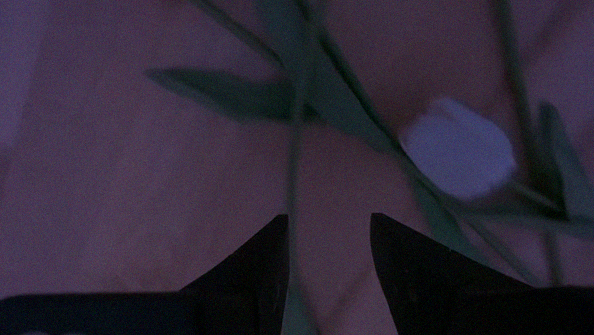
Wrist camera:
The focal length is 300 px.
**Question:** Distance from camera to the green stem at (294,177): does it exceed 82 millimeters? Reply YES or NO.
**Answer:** YES.

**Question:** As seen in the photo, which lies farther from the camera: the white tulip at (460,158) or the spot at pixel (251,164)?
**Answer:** The spot at pixel (251,164) lies farther out.

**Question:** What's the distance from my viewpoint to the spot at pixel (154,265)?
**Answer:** I'd estimate 168 millimeters.

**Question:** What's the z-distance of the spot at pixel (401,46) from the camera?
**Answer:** The depth is 129 millimeters.

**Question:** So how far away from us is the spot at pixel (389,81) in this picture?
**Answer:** It's roughly 134 millimeters from the lens.

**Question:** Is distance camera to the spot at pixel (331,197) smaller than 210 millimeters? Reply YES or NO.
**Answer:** YES.

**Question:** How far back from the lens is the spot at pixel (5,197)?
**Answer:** Roughly 155 millimeters.

